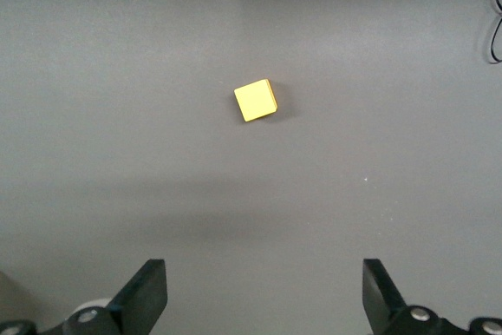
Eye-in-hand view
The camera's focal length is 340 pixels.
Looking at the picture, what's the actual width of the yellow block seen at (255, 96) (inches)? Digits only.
2.1
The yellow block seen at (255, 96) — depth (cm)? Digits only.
49.5
